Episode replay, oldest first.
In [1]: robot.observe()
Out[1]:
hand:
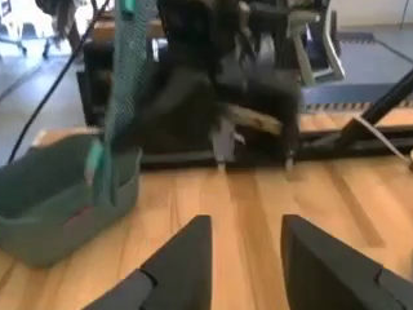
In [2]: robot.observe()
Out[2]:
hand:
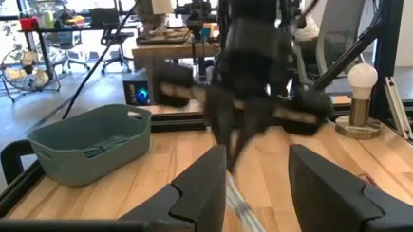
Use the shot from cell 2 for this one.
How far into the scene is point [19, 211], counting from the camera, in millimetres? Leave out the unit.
502

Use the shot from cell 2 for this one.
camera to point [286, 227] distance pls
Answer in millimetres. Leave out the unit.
420

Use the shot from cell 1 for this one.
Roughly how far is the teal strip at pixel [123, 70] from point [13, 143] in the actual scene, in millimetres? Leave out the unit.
2794

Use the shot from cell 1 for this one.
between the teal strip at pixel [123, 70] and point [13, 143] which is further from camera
point [13, 143]

